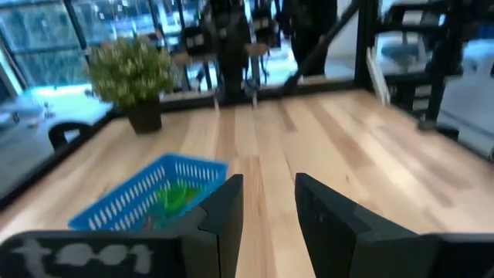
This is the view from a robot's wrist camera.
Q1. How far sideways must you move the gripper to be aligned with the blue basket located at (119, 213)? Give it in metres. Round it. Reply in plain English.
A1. Probably 0.17 m left.

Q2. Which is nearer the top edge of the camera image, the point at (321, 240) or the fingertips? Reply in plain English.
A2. The fingertips are closer to the top edge than the point at (321, 240).

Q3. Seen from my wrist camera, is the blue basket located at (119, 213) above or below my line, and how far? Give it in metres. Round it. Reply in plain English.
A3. Target offset 0.13 m down.

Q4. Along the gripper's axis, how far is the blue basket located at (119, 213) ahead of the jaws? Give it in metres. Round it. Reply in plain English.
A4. Approximately 0.16 m.

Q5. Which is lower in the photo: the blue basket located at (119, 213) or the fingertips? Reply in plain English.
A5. The blue basket located at (119, 213) is lower in the photo.

